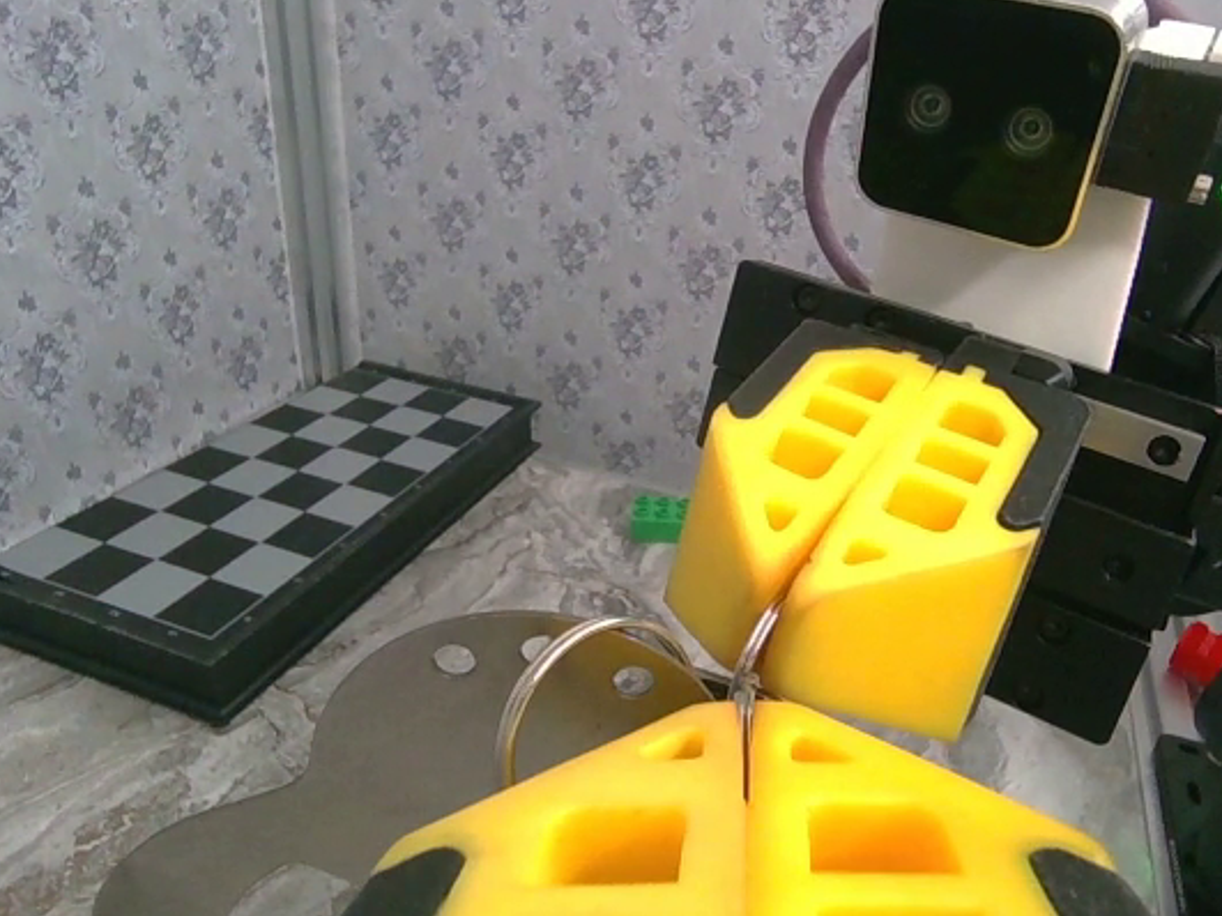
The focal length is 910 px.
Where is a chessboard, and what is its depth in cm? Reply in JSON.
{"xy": [182, 590], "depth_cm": 51.3}
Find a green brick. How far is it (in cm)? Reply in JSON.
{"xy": [659, 516], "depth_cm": 67.9}
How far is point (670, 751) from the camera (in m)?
0.081
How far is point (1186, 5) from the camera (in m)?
0.578
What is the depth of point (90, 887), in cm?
39.7
